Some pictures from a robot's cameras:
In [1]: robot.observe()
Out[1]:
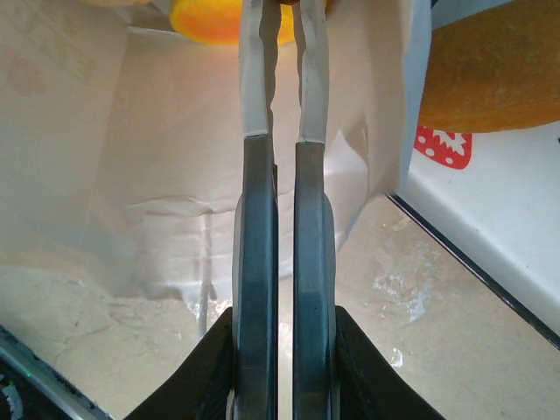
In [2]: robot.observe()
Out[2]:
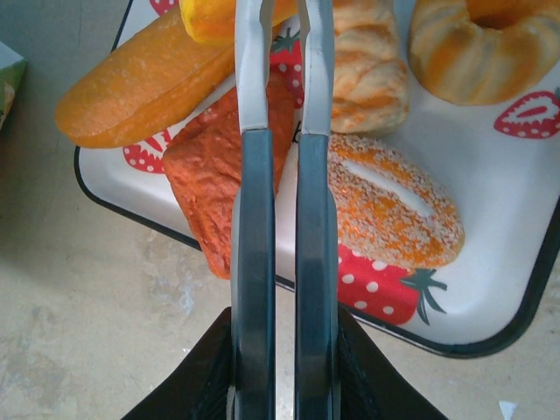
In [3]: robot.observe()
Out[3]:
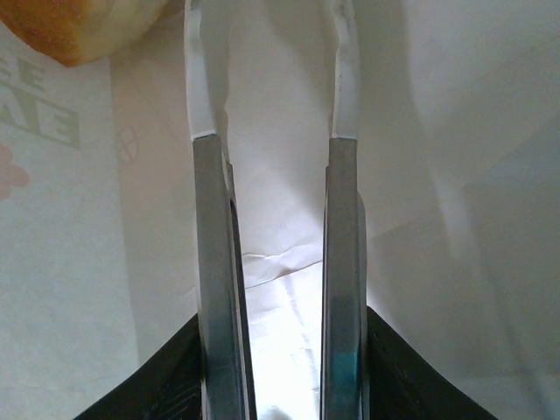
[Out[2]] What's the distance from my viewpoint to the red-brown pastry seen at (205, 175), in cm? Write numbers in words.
twenty-one centimetres
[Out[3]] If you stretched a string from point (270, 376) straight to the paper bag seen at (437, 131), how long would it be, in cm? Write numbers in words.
seventeen centimetres
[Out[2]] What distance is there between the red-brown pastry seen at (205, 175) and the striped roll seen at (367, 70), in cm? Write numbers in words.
twelve centimetres
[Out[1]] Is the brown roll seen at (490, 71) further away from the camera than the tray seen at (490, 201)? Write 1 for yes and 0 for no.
0
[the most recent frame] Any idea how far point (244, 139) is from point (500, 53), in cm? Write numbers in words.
thirteen centimetres
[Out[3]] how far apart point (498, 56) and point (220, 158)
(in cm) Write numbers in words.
twelve centimetres
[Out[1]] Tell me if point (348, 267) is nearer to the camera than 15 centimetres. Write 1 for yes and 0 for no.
0
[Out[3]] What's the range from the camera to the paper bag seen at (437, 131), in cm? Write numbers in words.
fifteen centimetres
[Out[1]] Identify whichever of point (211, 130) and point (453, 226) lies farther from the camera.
point (211, 130)
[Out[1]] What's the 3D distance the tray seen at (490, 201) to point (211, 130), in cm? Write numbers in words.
twenty-two centimetres
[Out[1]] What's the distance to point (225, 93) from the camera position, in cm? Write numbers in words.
twenty-eight centimetres
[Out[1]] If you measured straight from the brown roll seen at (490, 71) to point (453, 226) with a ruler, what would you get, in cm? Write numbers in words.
eleven centimetres
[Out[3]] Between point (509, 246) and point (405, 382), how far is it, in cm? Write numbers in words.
twelve centimetres
